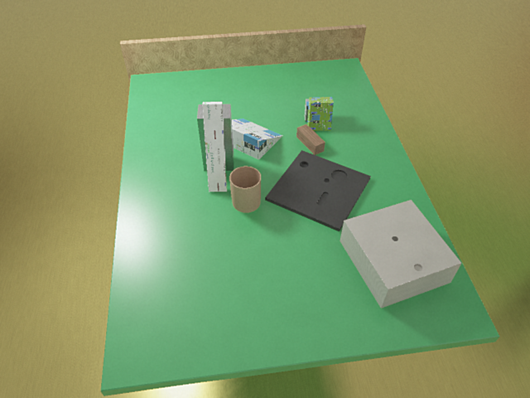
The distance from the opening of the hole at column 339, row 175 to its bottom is 6 millimeters.
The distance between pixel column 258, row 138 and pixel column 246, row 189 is 230 millimeters.
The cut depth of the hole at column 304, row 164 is 10 millimeters.
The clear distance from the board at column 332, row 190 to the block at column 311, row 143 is 10 millimeters.
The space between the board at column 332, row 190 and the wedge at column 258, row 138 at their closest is 87 millimeters.
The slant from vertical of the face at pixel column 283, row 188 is 90 deg.
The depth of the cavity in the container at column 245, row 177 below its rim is 85 millimeters.
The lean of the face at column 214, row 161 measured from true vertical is 21 deg.
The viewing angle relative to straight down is 42 deg.
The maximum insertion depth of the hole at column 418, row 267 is 7 millimeters.
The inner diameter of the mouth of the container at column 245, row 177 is 75 millimeters.
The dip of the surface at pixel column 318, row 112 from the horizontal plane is 80 deg.
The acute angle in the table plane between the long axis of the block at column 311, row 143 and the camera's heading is 31 deg.
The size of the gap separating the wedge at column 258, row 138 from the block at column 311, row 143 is 42 millimeters.
